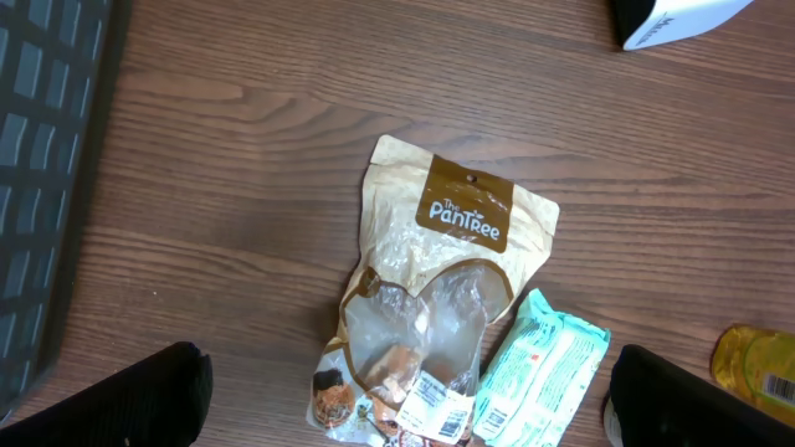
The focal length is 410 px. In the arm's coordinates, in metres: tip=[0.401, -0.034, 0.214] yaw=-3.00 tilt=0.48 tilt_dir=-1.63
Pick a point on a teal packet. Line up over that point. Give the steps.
Teal packet: pixel (537, 379)
Going straight down, the gripper lands at: (370, 274)
Gap right in the picture ≈ 0.127 m
Gap up in the picture ≈ -0.080 m
Picture right, in the arm's axes = (cos(yaw), sin(yaw)) = (cos(-3.00), sin(-3.00)) = (-0.990, -0.141)
Picture up, in the arm's axes = (-sin(yaw), cos(yaw)) = (0.141, -0.990)
Move = gap right × picture right + gap up × picture up = 0.127 × (-0.990, -0.141) + (-0.080) × (0.141, -0.990) = (-0.137, 0.061) m
Goal = tip + move = (0.401, -0.034) + (-0.137, 0.061) = (0.264, 0.027) m
Length of the move = √((-0.137)² + 0.061²) = 0.150 m
Already lined up (within 0.02 m)? 0.150 ≥ 0.02, so no
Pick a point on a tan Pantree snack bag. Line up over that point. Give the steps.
Tan Pantree snack bag: pixel (456, 230)
Going straight down, the gripper lands at: (370, 274)
Gap right in the picture ≈ 0.060 m
Gap up in the picture ≈ 0.032 m
Picture right, in the arm's axes = (cos(yaw), sin(yaw)) = (cos(-3.00), sin(-3.00)) = (-0.990, -0.141)
Picture up, in the arm's axes = (-sin(yaw), cos(yaw)) = (0.141, -0.990)
Move = gap right × picture right + gap up × picture up = 0.060 × (-0.990, -0.141) + 0.032 × (0.141, -0.990) = (-0.055, -0.040) m
Goal = tip + move = (0.401, -0.034) + (-0.055, -0.040) = (0.346, -0.074) m
Length of the move = √((-0.055)² + (-0.040)²) = 0.068 m
Already lined up (within 0.02 m)? 0.068 ≥ 0.02, so no
